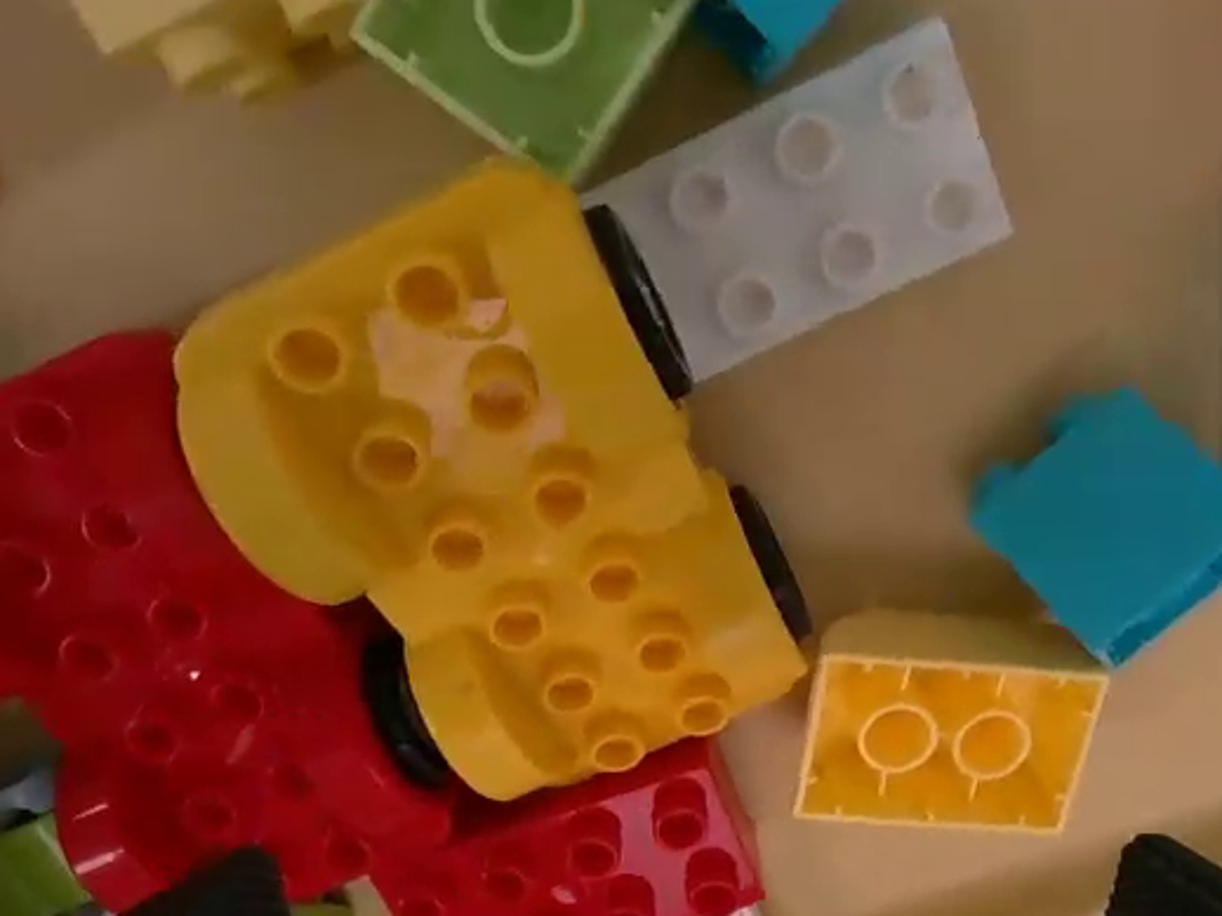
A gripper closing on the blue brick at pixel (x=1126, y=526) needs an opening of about 3 centimeters.
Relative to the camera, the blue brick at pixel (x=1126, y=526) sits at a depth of 14 centimeters.
